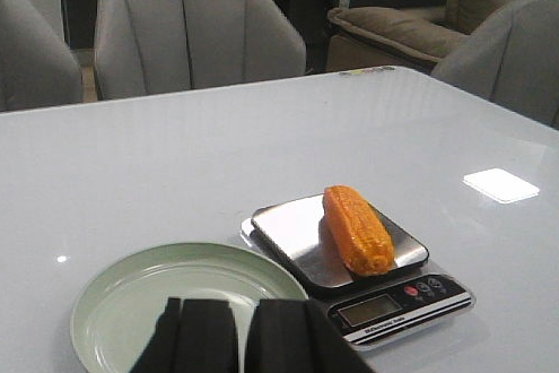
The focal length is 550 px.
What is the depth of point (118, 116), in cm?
87.1
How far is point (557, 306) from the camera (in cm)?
53.4
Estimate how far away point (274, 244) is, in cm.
53.1
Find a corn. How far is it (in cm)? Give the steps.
Location: (366, 248)
Endpoints: (334, 241), (378, 219)
Apparent span = sqrt((378 - 334)^2 + (241 - 219)^2) = 49 px
Physical span: about 4.6 cm
Depth = focal length * physical span / apparent span = 550 * 4.6 / 49 = 51.6 cm
